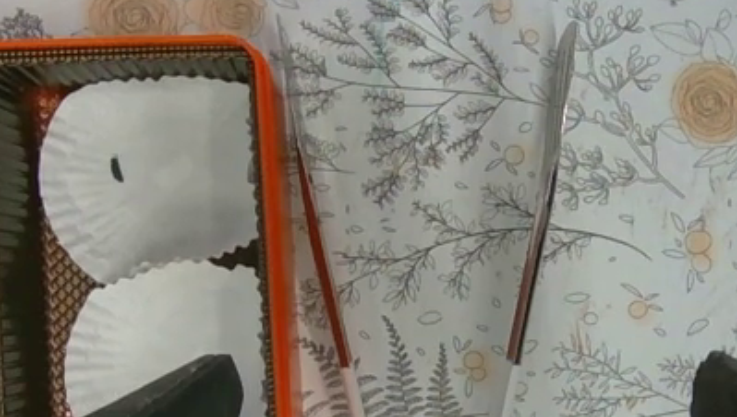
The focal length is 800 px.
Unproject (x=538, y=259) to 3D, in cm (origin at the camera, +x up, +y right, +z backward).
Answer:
(-2.3, 7.7, -35.3)

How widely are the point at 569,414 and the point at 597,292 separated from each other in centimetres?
5.6

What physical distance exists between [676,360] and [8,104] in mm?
302

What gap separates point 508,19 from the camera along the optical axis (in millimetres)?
367

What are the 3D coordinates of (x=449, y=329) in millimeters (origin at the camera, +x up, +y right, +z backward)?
(-54, 37, -351)

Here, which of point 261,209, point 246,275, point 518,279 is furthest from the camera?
point 518,279

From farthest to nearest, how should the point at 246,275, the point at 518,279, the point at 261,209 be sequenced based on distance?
the point at 518,279 → the point at 246,275 → the point at 261,209

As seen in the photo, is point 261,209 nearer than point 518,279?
Yes

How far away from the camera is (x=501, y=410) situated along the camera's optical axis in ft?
1.133

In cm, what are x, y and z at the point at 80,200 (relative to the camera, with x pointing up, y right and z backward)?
(0.3, -11.8, -35.0)

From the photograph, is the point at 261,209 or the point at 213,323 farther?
the point at 213,323

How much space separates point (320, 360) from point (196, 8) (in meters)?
0.164

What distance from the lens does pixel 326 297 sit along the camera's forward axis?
1.150 feet

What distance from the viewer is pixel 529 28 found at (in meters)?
0.366

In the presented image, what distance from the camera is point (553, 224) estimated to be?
356 mm

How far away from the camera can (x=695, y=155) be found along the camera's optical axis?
358mm

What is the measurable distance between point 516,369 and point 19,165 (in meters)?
0.222

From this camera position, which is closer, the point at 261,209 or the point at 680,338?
the point at 261,209

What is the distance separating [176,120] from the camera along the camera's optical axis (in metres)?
0.352

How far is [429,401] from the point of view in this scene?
13.66 inches

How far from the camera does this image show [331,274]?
35.4 cm

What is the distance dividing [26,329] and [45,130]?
0.083m

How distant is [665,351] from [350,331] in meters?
0.144
